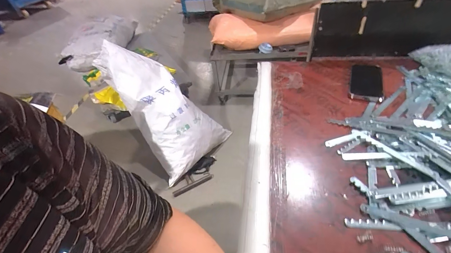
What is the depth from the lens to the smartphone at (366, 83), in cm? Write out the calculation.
Edge pixels: (366, 64), (366, 101)
Actual size across the view ≈ 9.0 cm
Apparent size = 101 − 64 = 37 px
Focal length ≈ 240 px
Distance from the camera = focal length × actual size / apparent size = 240 × 9.0 / 37 = 58.4 cm
